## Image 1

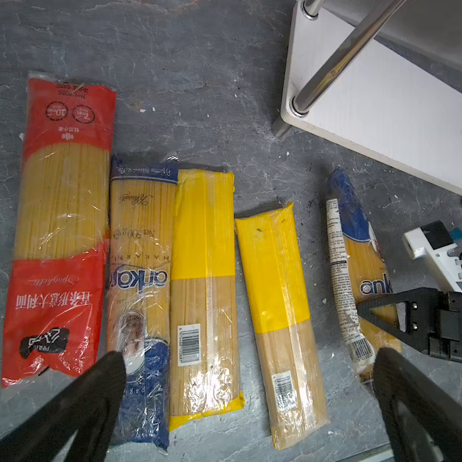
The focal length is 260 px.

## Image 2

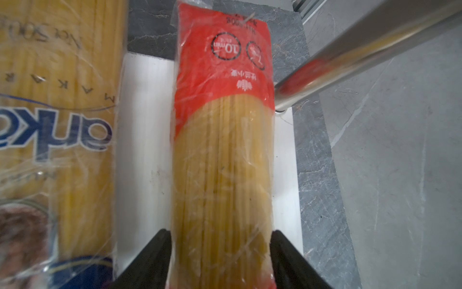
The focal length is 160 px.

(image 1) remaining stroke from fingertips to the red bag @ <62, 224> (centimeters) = 16.6
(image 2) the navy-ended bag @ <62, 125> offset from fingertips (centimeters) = 7.6 left, 6.0 up and 1.4 forward
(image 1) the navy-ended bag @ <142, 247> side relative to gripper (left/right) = left
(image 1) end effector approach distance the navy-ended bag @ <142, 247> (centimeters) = 17.5
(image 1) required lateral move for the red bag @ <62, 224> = left
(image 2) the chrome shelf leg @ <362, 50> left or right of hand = right
